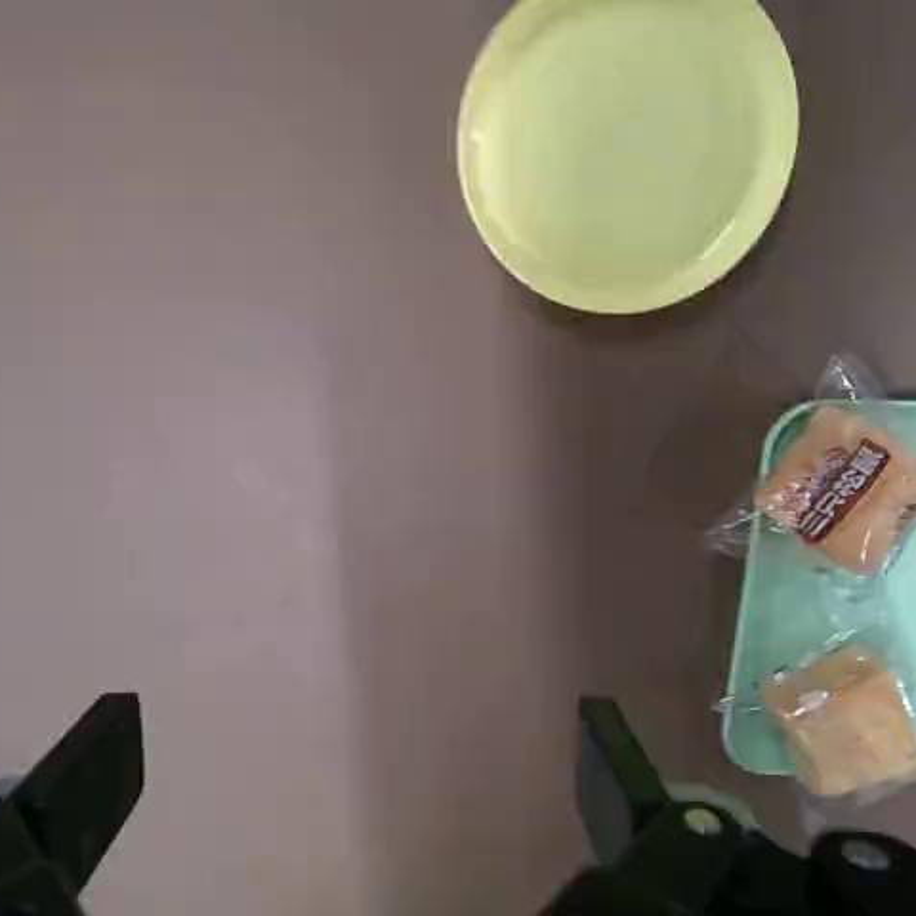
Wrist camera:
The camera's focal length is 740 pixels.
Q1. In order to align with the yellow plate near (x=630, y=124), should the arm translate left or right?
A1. right

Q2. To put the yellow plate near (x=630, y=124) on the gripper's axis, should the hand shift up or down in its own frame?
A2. up

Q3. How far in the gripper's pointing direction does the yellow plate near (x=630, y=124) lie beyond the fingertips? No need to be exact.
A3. 0.29 meters

